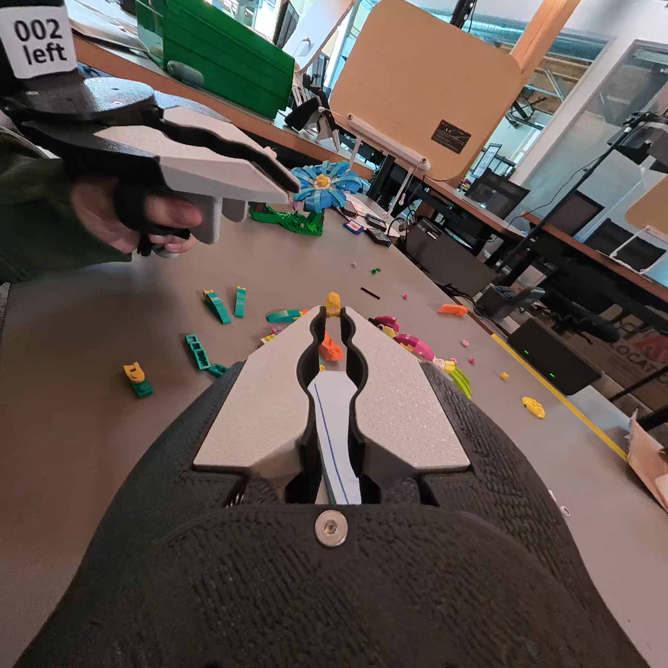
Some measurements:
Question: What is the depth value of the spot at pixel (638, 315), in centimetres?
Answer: 126.4

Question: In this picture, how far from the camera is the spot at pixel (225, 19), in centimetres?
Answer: 55.3

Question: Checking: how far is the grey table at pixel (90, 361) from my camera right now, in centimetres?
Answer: 17.6

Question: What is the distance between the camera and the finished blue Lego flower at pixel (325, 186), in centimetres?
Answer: 45.4

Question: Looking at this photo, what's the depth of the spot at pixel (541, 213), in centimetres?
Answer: 326.3

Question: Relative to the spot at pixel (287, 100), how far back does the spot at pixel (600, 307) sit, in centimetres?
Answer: 138.5

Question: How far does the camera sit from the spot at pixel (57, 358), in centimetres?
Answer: 16.9

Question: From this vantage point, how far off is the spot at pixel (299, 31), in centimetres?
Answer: 93.1

